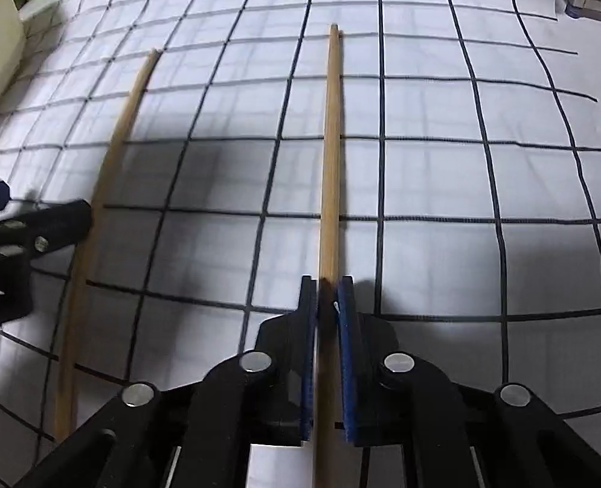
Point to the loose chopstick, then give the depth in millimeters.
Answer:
[106, 185], 172 millimeters

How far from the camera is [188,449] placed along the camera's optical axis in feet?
0.176

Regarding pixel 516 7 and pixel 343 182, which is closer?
pixel 343 182

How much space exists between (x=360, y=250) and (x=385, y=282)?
0.016 m

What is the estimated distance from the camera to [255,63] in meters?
0.191

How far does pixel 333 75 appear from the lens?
175mm

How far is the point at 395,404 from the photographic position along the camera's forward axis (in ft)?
0.226

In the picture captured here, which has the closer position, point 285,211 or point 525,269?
point 525,269

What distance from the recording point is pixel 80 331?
14.3 centimetres

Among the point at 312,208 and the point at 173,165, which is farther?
the point at 173,165

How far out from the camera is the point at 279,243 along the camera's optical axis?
0.146 m

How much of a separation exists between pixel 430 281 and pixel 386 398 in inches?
2.69

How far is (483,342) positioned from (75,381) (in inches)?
6.52

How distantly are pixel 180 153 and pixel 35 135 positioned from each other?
0.134m

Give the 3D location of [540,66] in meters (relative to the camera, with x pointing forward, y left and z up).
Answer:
(0.159, -0.135, 0.097)

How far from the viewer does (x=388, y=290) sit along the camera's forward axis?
13.1 centimetres

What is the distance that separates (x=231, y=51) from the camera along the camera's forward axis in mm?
199

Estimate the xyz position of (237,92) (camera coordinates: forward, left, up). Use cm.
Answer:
(18.3, 3.4, 7.9)
